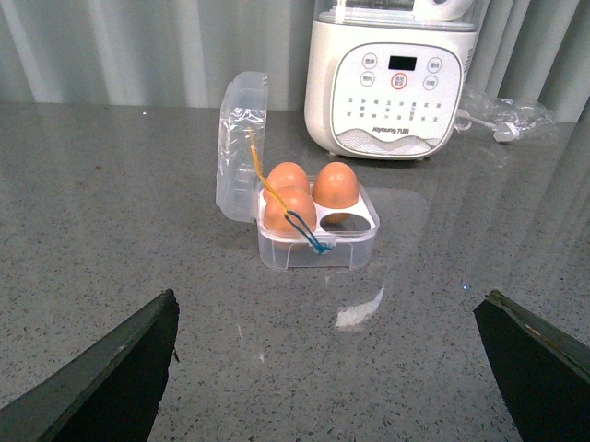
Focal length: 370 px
Operator: What's the approach-axis offset to the box at 318,250 from the fingertips?
Robot: 15.3cm
